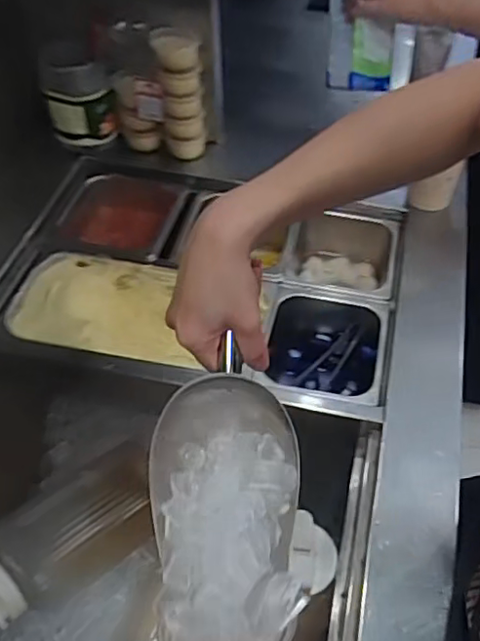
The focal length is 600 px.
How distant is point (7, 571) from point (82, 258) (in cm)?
40.7

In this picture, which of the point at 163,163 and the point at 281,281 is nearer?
the point at 281,281

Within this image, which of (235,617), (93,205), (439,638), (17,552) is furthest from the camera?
(93,205)

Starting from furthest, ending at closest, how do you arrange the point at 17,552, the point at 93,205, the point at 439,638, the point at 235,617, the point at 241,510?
the point at 93,205 → the point at 17,552 → the point at 439,638 → the point at 241,510 → the point at 235,617

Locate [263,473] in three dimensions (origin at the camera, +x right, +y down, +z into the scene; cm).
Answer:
(1.8, 11.1, 42.1)

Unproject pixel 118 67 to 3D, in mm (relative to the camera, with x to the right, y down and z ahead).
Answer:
(-161, -343, 906)

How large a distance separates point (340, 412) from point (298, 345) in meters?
0.183

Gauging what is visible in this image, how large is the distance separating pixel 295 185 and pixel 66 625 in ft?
2.265

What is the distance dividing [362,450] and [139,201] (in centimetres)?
52.1

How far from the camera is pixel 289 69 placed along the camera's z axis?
118.7cm

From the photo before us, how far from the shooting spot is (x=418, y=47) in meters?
1.034

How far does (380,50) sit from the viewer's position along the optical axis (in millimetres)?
983

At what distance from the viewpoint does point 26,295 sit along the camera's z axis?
0.802 metres

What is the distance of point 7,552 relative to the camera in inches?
28.81

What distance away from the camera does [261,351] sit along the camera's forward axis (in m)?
0.421

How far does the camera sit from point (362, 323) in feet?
2.511

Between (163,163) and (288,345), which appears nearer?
(288,345)

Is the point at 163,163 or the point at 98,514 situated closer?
the point at 98,514

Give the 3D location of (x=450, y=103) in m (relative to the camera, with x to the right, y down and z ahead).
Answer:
(0.138, -0.139, 0.395)

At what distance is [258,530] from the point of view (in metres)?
0.398

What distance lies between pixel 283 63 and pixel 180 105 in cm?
38.4

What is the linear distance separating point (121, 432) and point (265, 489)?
1.869ft

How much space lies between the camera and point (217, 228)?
39.2 cm
